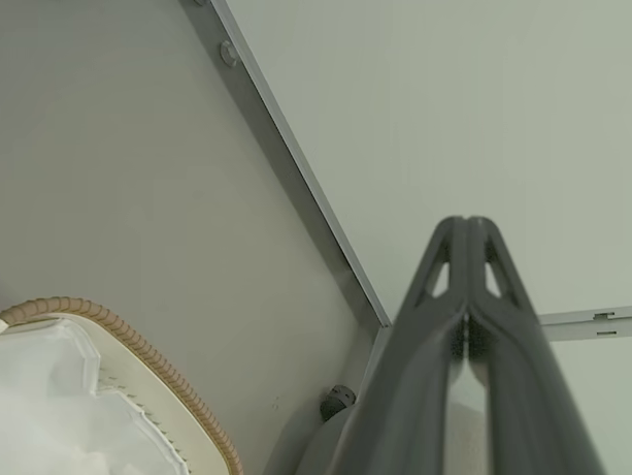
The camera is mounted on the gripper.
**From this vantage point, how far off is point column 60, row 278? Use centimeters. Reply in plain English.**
It's about 60.6cm away.

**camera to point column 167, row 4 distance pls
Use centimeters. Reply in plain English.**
Somewhere near 80.3cm.

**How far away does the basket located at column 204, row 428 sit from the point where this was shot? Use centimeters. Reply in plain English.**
About 52.8cm from the camera.

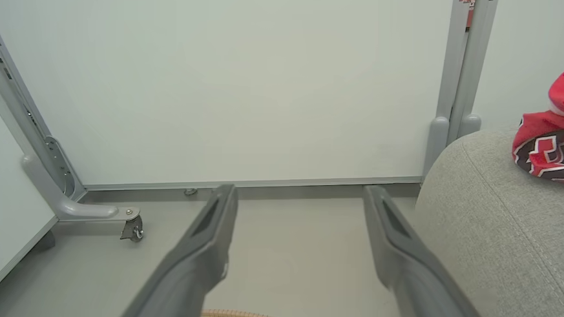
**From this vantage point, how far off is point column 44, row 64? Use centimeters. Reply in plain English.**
It's about 78.3cm away.

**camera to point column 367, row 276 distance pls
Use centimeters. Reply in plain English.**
Somewhere near 66.1cm.

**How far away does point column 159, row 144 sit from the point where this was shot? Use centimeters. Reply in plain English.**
About 85.7cm from the camera.

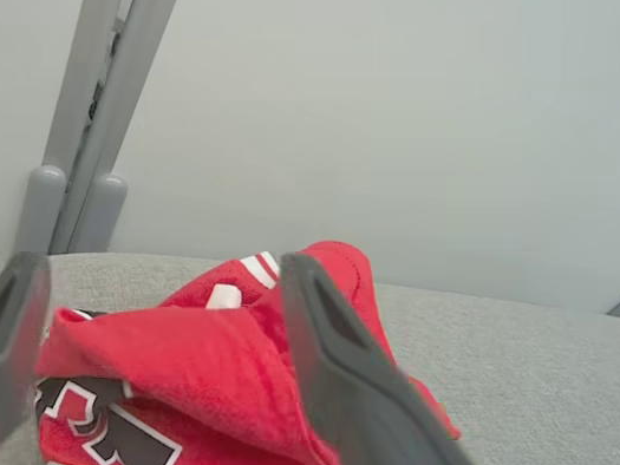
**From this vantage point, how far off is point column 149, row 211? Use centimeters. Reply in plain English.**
It's about 69.2cm away.

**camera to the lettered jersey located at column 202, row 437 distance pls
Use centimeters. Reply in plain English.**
Somewhere near 22.0cm.

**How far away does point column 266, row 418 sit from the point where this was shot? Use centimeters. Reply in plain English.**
About 20.4cm from the camera.

